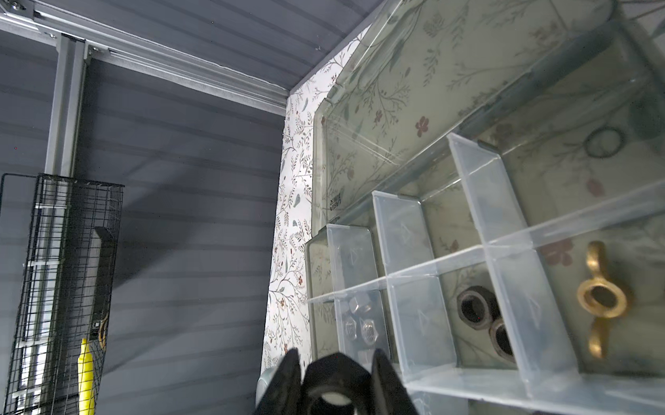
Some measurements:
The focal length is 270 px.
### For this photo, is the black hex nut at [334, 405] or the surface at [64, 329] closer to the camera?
The black hex nut at [334, 405]

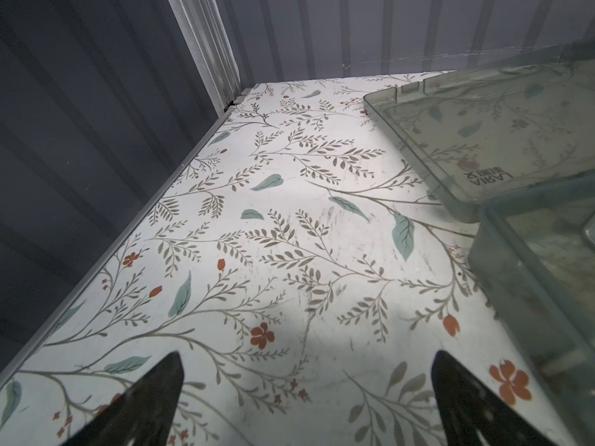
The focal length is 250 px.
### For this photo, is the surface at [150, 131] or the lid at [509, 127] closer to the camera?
The lid at [509, 127]

